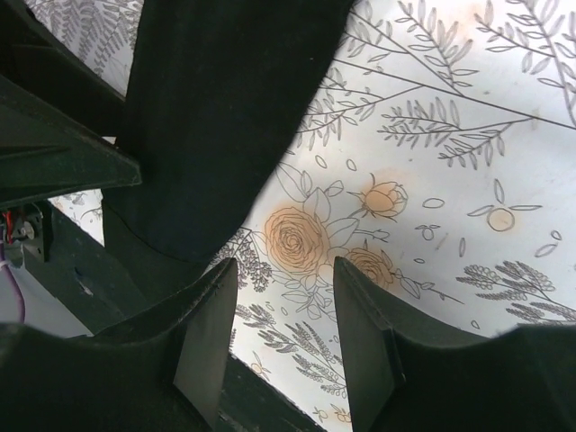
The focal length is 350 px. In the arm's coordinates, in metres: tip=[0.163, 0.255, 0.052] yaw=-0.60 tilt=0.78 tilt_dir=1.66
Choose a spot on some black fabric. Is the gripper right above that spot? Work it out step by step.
Black fabric: at (227, 76)
Spot straight below the gripper: (327, 238)
Offset right in the picture ≈ -0.045 m
Offset up in the picture ≈ 0.078 m
Picture right, in the arm's axes = (cos(yaw), sin(yaw)) = (cos(-0.60), sin(-0.60)) = (0.825, -0.565)
Picture up, in the arm's axes = (-sin(yaw), cos(yaw)) = (0.565, 0.825)
Move = offset right × picture right + offset up × picture up = -0.045 × (0.825, -0.565) + 0.078 × (0.565, 0.825) = (0.007, 0.090) m
Target = tip + move = (0.163, 0.255) + (0.007, 0.090) = (0.170, 0.345) m
Distance to move = √(0.007² + 0.090²) = 0.090 m
Lined up (within 0.02 m)? 0.090 ≥ 0.02, so no
